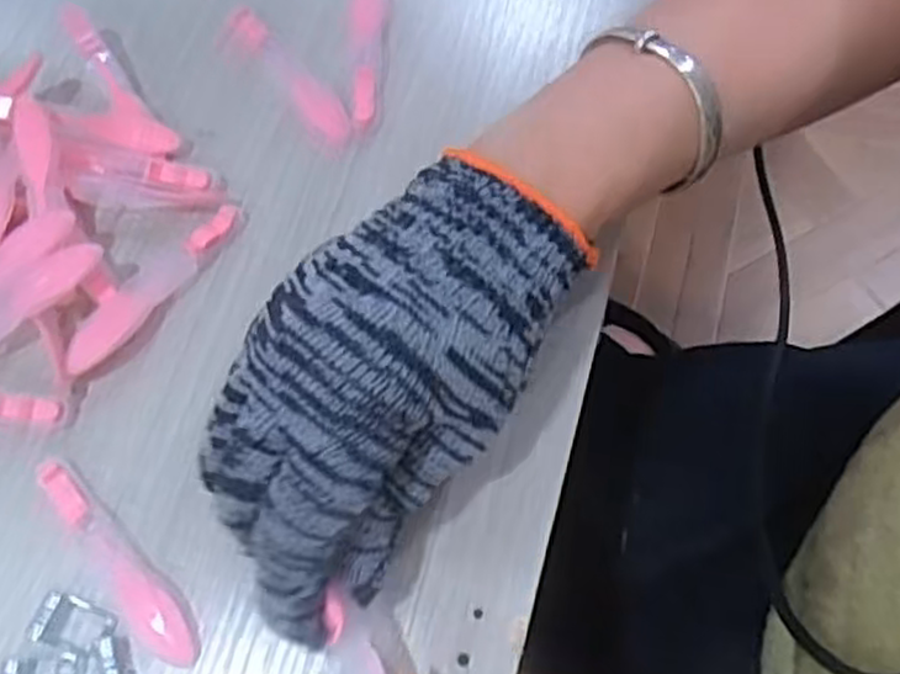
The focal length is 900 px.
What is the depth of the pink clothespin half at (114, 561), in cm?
27.6
